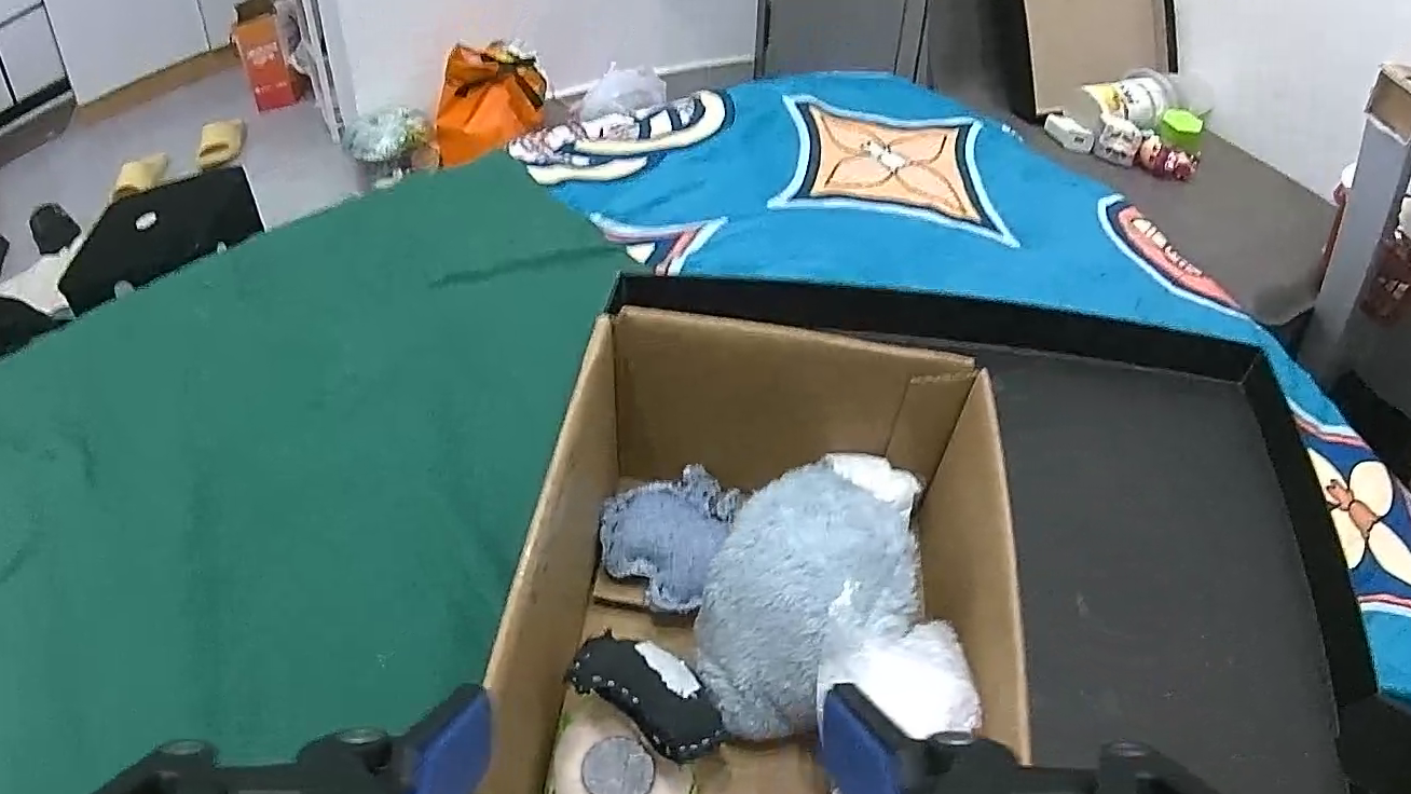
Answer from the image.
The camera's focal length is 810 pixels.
Please report the distance between the lens and the green cloth at pixel (183,460). If it isn't there, say "not visible". Answer: Roughly 42 centimetres.
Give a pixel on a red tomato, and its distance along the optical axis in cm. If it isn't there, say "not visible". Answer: not visible
Give the pixel coordinates of a brown cardboard box. If it isn't there, say "not visible". Answer: (548,544)
Find a shallow black tray and give the pixel. If it isn't there, say "not visible". Answer: (1153,544)
Locate a black-and-white pouch with one point. If it isn't there, say "not visible". Answer: (648,700)
